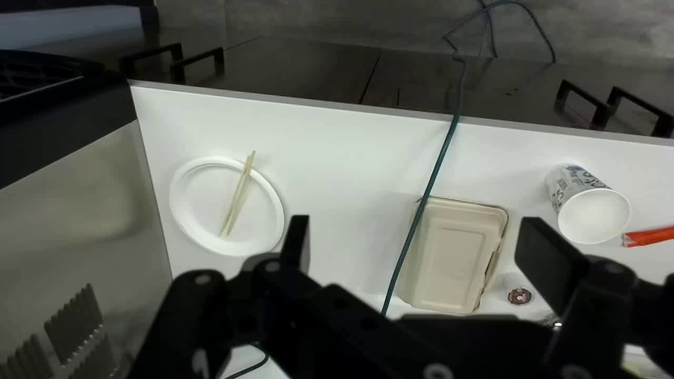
Operator: Quick check: width of the takeaway box? I need it in mm.
Robot: 146 millimetres
Operator: So how far away from us is the counter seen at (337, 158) in this picture? I need it in mm.
Robot: 657 millimetres
